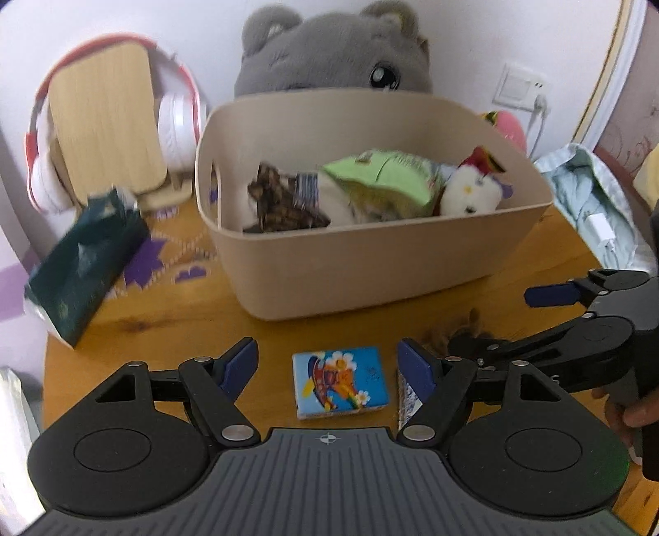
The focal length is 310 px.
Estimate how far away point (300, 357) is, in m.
0.228
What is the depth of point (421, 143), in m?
0.345
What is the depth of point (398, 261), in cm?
21.5
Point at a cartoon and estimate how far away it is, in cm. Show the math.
Location: (339, 381)
Edges: (294, 386), (384, 377)
Size in the image = sqrt((384 - 294)**2 + (386 - 377)**2) = 90 px
Actual size ~ 6.9 cm
Distance = focal length * actual size / size in the image = 310 * 6.9 / 90 = 23.8 cm
